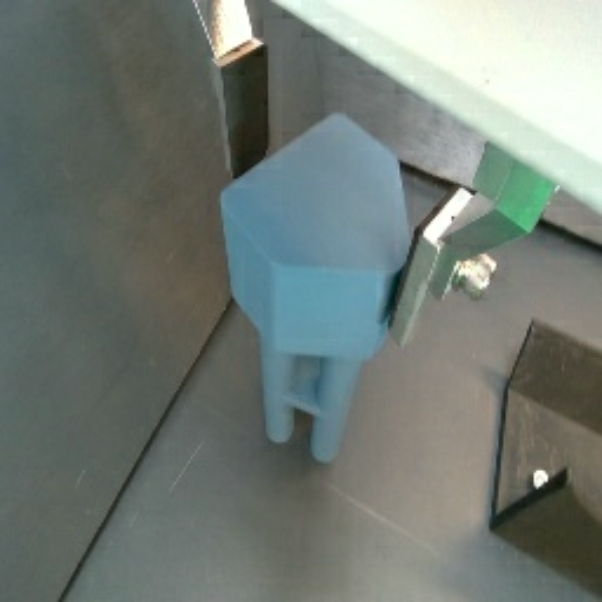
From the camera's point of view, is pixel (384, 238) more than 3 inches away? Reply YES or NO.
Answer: YES.
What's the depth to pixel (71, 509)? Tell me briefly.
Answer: Pixel (71, 509) sits about 7.9 inches away.
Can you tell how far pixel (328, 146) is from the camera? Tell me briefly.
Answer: Around 5.7 inches.
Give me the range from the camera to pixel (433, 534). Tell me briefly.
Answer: The camera is 8.7 inches from pixel (433, 534).
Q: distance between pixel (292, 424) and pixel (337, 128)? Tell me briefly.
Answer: approx 5.5 inches
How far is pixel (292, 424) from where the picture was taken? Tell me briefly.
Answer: The camera is 9.2 inches from pixel (292, 424).
